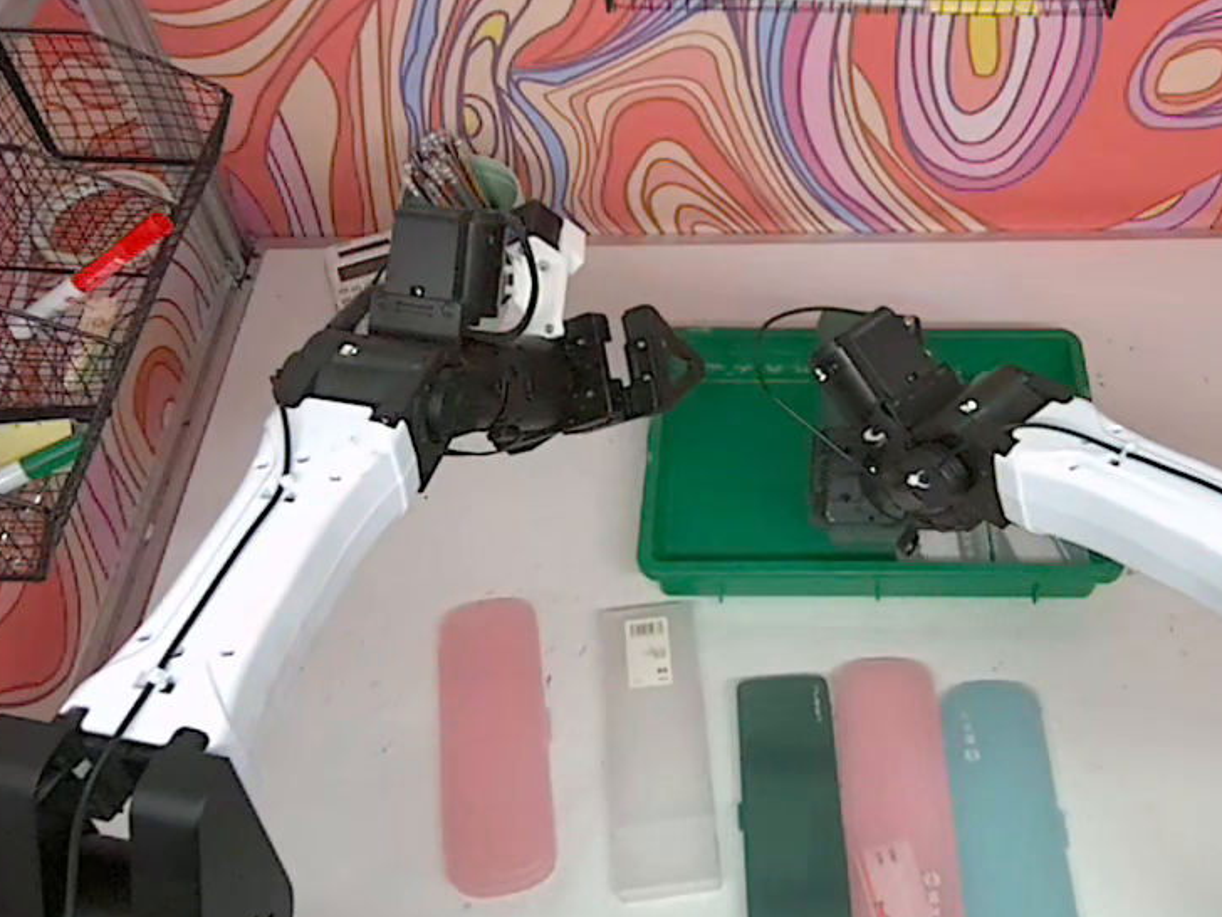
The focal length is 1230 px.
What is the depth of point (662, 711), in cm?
90.9
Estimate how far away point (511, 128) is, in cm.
117.1
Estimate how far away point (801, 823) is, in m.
0.851
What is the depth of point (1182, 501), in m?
0.576
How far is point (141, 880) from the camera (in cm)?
42.5
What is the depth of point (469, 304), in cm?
66.4
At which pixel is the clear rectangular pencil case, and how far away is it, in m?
(655, 701), 0.914 m
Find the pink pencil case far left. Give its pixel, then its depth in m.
(494, 741), 0.903 m
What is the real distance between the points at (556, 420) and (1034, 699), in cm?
43.3
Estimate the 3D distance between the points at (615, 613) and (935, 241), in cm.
53.2
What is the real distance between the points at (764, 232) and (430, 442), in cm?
71.3
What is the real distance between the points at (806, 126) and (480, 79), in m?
0.305
